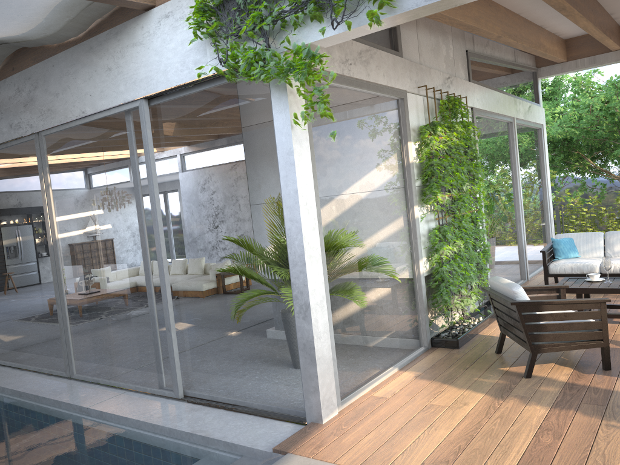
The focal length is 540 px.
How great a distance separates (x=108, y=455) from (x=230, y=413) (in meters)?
0.97

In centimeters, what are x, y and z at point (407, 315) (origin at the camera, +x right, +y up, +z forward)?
(95, -81, 527)

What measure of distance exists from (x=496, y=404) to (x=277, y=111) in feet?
8.80

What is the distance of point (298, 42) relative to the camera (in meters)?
3.71

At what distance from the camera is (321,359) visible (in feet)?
13.0

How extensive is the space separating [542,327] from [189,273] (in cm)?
303

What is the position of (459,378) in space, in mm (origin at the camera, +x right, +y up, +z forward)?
(1280, -1249, 4586)

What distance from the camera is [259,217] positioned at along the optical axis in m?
4.22

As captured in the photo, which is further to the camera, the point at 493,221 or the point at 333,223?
the point at 493,221

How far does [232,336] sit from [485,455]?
2195 mm

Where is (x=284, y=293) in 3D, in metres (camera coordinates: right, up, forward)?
(-0.19, -0.47, 4.15)

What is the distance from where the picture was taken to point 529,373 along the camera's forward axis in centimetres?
442

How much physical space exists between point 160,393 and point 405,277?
259 centimetres

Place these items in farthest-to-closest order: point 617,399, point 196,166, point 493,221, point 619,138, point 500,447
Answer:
point 619,138 → point 493,221 → point 196,166 → point 617,399 → point 500,447

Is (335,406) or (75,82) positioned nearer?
(335,406)

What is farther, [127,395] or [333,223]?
[127,395]

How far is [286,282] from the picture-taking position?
413 centimetres

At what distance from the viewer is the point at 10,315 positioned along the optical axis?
21.9 ft

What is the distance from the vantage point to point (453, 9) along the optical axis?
5.22m

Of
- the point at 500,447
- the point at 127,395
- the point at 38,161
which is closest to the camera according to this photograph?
the point at 500,447

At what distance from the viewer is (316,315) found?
3.95 meters

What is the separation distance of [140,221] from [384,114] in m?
2.49

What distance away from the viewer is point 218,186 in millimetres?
4447
